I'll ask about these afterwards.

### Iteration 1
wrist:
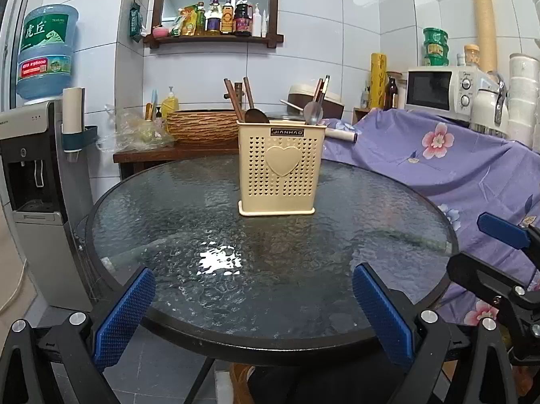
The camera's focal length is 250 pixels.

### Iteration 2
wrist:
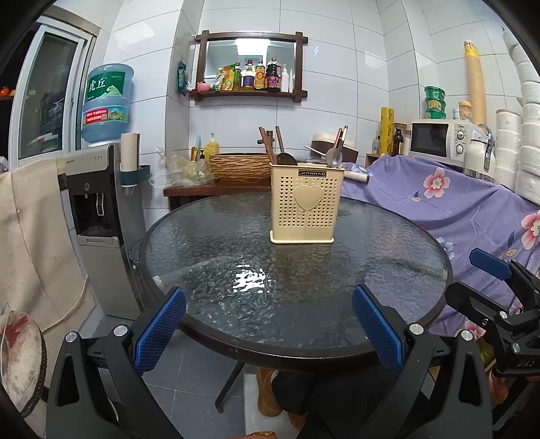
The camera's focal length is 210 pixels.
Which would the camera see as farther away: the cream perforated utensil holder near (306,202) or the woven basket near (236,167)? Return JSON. {"answer": "woven basket"}
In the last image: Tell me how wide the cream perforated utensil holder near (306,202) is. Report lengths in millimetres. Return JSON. {"answer_mm": 131}
